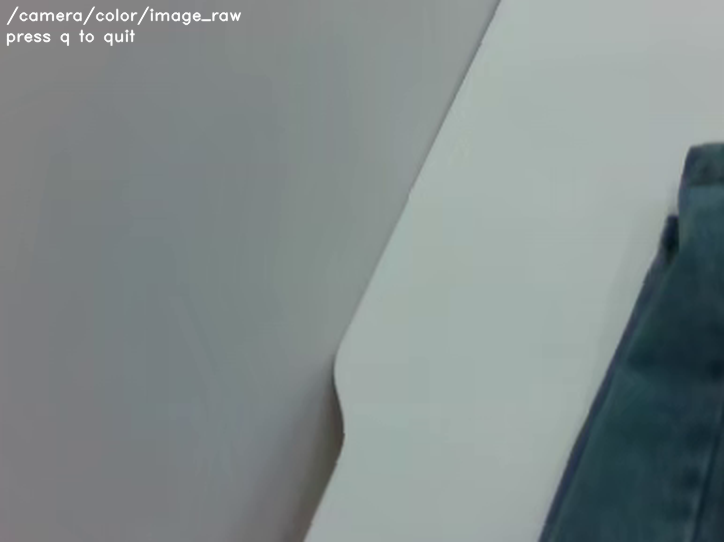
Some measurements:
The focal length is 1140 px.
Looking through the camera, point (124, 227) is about 38.9 centimeters away.
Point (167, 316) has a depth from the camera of 41.5 centimeters.
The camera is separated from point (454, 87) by 63.7 centimeters.
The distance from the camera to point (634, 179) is 55.2 centimeters.
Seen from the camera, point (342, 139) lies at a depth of 52.6 centimeters.
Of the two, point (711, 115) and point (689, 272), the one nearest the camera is point (689, 272).
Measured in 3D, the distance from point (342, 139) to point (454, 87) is 13.3 centimeters.
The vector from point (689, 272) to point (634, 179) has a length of 8.9 centimeters.
